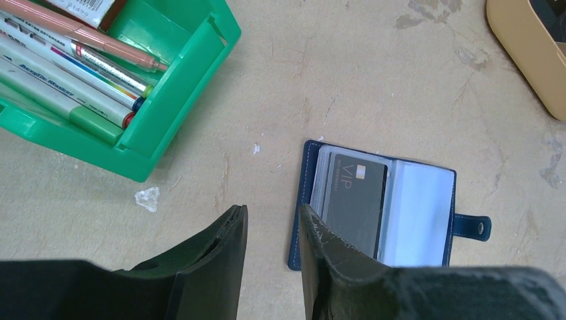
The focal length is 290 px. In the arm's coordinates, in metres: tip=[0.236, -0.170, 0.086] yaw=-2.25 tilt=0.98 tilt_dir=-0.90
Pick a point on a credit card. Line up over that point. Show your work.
Credit card: at (354, 197)
Going straight down, the gripper lands at: (246, 205)
Offset right in the image ~ 0.086 m
Offset up in the image ~ 0.006 m
Image right, in the arm's axes = (cos(yaw), sin(yaw)) = (cos(-2.25), sin(-2.25)) = (-0.628, -0.778)
Image up, in the arm's axes = (-sin(yaw), cos(yaw)) = (0.778, -0.628)
Move = offset right * image right + offset up * image up = 0.086 * (-0.628, -0.778) + 0.006 * (0.778, -0.628) = (-0.049, -0.071) m
New position = tip + move = (0.236, -0.170) + (-0.049, -0.071) = (0.187, -0.241) m
Distance to move = sqrt((-0.049)**2 + (-0.071)**2) = 0.086 m
Lined up before the move (within 0.02 m)? 0.086 >= 0.02, so no
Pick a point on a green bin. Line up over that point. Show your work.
Green bin: at (175, 20)
Going straight down, the gripper lands at: (246, 205)
Offset right in the image ~ -0.055 m
Offset up in the image ~ 0.132 m
Image right, in the arm's axes = (cos(yaw), sin(yaw)) = (cos(-2.25), sin(-2.25)) = (-0.628, -0.778)
Image up, in the arm's axes = (-sin(yaw), cos(yaw)) = (0.778, -0.628)
Move = offset right * image right + offset up * image up = -0.055 * (-0.628, -0.778) + 0.132 * (0.778, -0.628) = (0.137, -0.040) m
New position = tip + move = (0.236, -0.170) + (0.137, -0.040) = (0.373, -0.210) m
Distance to move = sqrt(0.137**2 + (-0.040)**2) = 0.143 m
Lined up before the move (within 0.02 m)? 0.143 >= 0.02, so no
